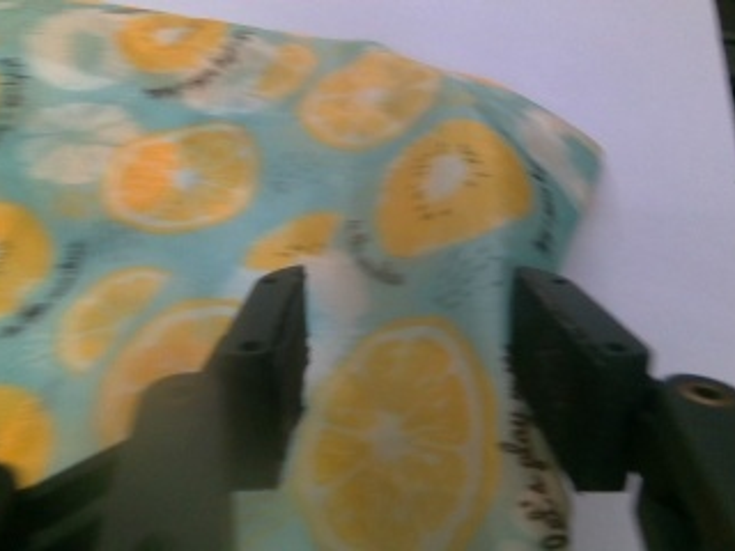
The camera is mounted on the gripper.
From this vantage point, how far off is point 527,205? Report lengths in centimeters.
12.7
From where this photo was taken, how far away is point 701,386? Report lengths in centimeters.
6.6
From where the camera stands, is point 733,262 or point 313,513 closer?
point 313,513
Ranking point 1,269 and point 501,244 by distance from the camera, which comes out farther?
point 1,269
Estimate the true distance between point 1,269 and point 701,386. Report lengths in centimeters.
17.8
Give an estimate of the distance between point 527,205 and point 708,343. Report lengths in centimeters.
6.8
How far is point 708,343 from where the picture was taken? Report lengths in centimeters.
14.1
